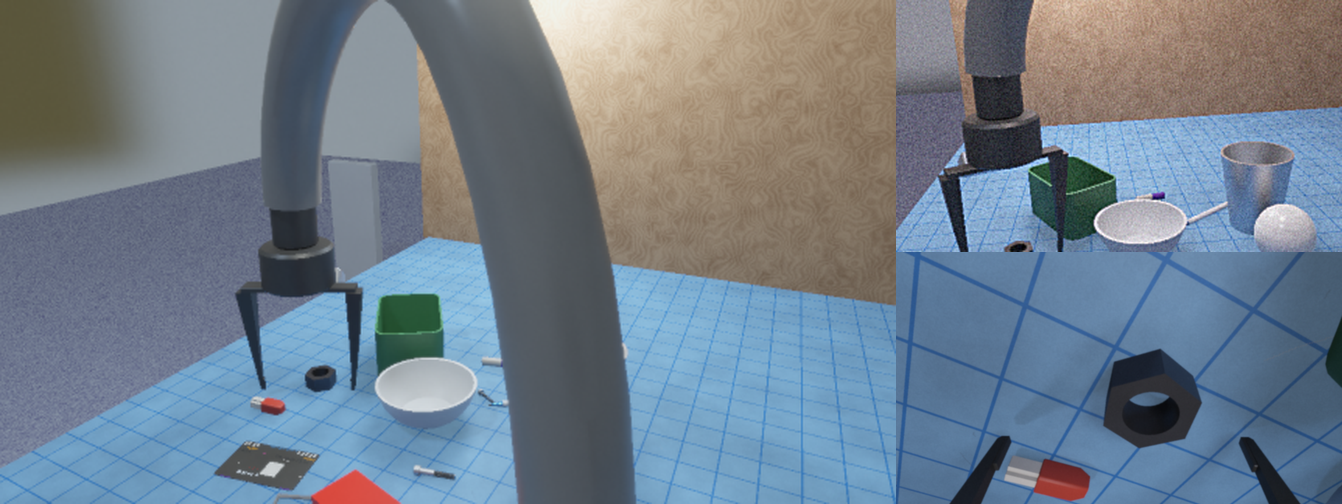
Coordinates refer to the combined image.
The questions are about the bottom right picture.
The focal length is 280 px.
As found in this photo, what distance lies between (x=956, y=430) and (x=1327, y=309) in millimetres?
160

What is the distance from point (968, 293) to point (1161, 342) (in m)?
0.069

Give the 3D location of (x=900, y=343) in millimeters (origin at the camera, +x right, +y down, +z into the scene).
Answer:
(-84, -13, 107)

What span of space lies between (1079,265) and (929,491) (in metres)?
0.160

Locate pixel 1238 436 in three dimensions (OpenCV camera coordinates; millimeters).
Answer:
(55, 27, 130)

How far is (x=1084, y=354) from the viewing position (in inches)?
4.23

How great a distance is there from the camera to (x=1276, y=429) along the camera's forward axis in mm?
127

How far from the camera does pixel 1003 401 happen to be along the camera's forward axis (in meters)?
0.122

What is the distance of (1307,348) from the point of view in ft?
0.338

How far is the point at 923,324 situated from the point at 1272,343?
0.419 feet

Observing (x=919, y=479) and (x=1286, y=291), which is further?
(x=919, y=479)

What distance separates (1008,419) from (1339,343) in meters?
0.135

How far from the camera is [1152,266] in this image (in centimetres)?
8.8

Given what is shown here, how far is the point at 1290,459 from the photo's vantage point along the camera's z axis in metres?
0.138

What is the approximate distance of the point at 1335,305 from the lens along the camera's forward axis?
93 mm

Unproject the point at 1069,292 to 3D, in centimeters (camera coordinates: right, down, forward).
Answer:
(-1.7, -2.9, 9.4)

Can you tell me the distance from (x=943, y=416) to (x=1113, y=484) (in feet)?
0.300

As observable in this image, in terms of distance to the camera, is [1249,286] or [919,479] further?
[919,479]

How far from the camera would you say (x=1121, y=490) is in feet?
0.517

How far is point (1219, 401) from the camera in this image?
0.389 ft
